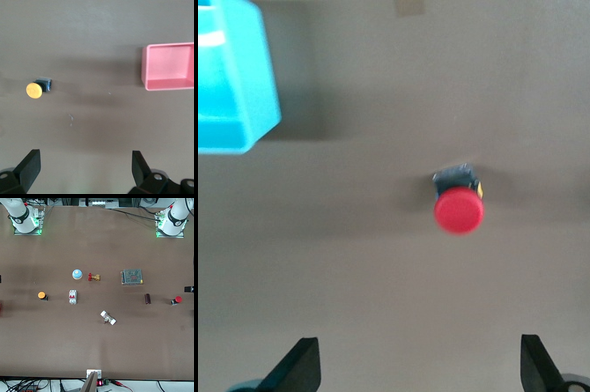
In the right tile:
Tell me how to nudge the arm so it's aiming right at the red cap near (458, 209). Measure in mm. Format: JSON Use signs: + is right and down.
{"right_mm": 21, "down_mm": -58}
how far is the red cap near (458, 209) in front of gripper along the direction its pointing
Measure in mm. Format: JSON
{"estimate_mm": 98}
